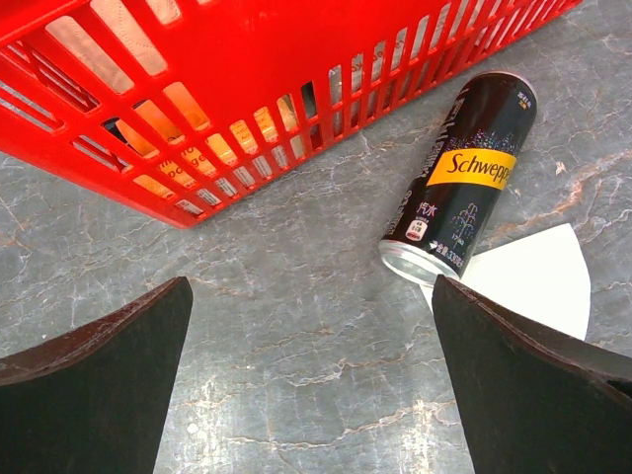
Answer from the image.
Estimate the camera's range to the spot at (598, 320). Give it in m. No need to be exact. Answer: The spot at (598, 320) sits about 0.28 metres away.
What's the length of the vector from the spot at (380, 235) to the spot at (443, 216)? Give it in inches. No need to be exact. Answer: My estimate is 3 inches.
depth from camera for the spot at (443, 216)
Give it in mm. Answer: It's roughly 257 millimetres from the lens.
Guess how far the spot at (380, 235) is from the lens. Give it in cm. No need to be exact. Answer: It's about 32 centimetres away.
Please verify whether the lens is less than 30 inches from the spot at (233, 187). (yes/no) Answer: Yes.
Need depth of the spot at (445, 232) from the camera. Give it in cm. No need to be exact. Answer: It's 26 centimetres away.
